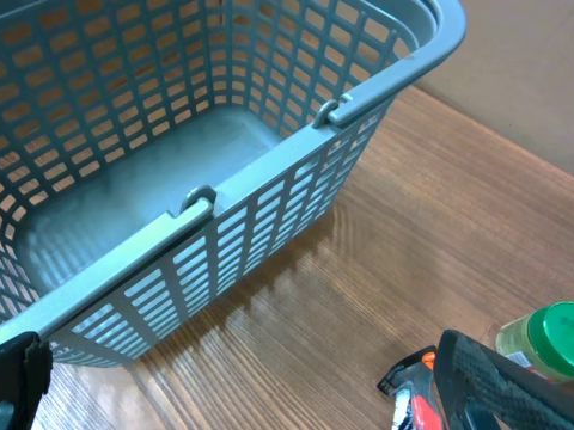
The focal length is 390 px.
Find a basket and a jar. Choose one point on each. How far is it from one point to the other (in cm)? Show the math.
Basket: at (113, 142), depth ≈ 48.9 cm
Jar: at (561, 341), depth ≈ 35.0 cm
Gap across the image ≈ 50.0 cm
Depth gap = 48.9 - 35.0 = 13.9 cm
Distance = sqrt(gap across the image^2 + depth gap^2) = sqrt(50.0^2 + 13.9^2) = 51.9 cm
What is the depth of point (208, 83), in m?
0.530
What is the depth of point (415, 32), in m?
0.305
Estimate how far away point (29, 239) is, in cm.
46.1
